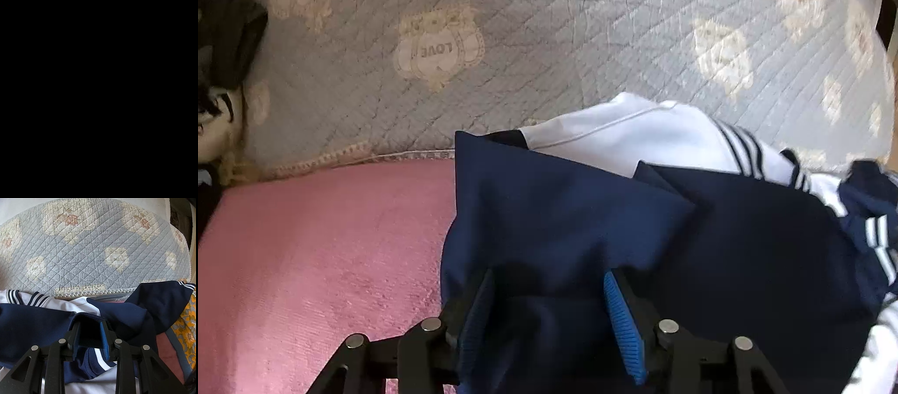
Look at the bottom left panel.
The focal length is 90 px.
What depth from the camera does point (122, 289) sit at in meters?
0.303

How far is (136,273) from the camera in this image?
322mm

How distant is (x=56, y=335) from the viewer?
0.147m

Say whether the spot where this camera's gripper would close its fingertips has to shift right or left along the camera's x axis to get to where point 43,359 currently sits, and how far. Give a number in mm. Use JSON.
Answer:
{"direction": "left", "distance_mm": 36}

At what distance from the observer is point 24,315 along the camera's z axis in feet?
0.553

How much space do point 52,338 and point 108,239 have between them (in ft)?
1.086

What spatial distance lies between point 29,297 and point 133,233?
16.42 inches

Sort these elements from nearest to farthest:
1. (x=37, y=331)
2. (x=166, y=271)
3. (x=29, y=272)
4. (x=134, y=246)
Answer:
(x=37, y=331) → (x=29, y=272) → (x=134, y=246) → (x=166, y=271)

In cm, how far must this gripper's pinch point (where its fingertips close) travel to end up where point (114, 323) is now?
4.2

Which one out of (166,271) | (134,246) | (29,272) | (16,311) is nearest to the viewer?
(16,311)

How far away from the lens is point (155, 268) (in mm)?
329

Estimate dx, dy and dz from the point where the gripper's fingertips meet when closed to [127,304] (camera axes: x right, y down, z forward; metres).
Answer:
(0.062, -0.026, 0.034)

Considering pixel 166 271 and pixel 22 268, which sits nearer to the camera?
pixel 22 268

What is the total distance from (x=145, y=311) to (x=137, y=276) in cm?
21.7

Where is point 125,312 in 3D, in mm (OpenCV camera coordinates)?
(48, 27, 154)

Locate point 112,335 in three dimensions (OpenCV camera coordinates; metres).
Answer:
(0.015, 0.041, 0.090)

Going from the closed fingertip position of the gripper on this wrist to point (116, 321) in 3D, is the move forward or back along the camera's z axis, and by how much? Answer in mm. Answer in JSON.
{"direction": "forward", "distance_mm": 22}

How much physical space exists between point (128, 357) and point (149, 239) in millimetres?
419

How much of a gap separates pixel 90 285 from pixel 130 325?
0.614ft

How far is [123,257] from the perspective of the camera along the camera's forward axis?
0.305m

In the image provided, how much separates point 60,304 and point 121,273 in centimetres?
22.5

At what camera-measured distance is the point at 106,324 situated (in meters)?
0.110

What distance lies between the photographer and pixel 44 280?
0.269 metres

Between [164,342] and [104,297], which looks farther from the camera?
[104,297]

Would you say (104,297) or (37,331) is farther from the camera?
(104,297)

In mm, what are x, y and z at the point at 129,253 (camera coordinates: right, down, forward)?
(119, -159, 304)

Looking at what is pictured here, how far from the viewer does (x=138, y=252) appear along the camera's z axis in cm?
30.5
